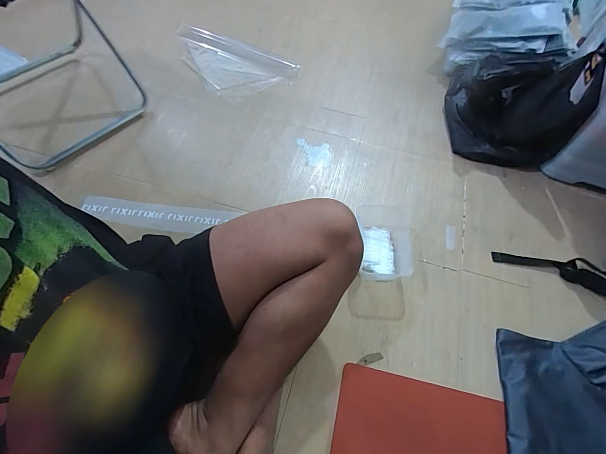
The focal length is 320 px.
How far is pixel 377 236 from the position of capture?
0.764m

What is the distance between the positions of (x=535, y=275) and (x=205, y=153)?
0.901m

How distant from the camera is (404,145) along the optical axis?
3.036 ft

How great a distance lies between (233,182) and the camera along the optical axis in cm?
84.3

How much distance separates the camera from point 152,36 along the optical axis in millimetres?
1142

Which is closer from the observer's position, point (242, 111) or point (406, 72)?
point (242, 111)

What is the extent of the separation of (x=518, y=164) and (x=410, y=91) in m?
0.409

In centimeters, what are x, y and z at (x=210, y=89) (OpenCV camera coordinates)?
(-29.9, -44.5, 103.4)

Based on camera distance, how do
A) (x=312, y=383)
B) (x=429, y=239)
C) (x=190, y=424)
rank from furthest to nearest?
(x=429, y=239), (x=312, y=383), (x=190, y=424)

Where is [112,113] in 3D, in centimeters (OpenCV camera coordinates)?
(-56.6, -33.8, 95.1)

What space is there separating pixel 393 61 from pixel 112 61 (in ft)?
3.268

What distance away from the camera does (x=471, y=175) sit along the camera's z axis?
2.912ft

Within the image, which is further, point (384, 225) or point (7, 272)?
point (384, 225)

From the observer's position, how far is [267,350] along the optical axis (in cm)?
48.2

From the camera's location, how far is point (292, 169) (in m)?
0.861

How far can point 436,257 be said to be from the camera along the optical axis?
74.9 cm

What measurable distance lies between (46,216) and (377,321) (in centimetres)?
58.5

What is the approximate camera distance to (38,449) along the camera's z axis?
23.0 cm

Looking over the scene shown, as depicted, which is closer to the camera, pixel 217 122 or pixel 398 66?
pixel 217 122

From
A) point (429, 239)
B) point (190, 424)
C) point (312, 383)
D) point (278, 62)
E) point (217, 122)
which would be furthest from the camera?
point (278, 62)

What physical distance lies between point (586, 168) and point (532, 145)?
143 millimetres

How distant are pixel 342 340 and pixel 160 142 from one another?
2.449 feet

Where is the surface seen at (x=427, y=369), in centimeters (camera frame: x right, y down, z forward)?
(24.1, 27.8, 62.0)
